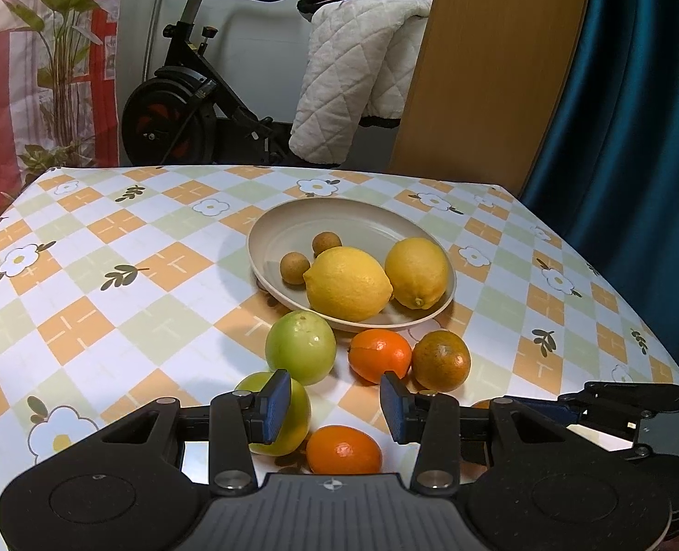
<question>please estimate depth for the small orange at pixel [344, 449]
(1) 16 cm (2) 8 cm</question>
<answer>(1)</answer>
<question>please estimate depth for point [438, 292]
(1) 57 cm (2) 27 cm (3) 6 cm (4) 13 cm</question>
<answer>(2)</answer>
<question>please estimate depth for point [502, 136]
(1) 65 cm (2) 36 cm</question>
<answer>(1)</answer>
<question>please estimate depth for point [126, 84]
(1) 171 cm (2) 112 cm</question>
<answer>(2)</answer>
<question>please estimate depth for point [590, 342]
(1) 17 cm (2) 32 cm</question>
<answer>(2)</answer>
